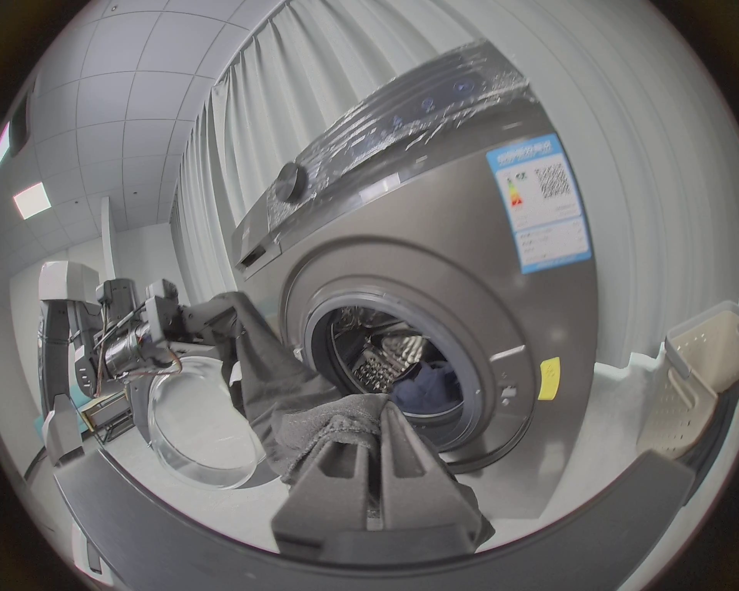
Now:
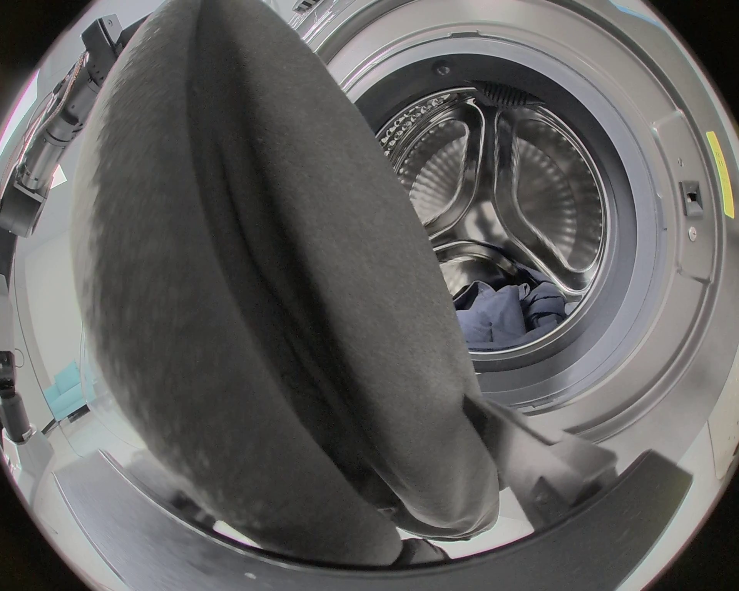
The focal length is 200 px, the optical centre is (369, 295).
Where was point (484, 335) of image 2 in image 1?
[419, 401]
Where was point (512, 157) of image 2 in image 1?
hidden
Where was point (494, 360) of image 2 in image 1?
[420, 421]
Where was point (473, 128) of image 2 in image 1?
hidden
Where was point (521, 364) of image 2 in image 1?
[433, 425]
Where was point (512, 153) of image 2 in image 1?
hidden
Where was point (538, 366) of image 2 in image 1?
[438, 429]
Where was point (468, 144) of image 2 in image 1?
hidden
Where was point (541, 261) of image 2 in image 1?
hidden
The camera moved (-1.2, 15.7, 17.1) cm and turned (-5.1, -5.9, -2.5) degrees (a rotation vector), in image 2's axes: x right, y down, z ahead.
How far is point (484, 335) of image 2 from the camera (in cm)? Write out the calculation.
Match in image 1: (419, 401)
Lens distortion: too large to triangulate
Estimated depth ≈ 24.6 cm
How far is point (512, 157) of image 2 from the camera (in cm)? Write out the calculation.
Match in image 1: hidden, so can't triangulate
Estimated depth ≈ 27.0 cm
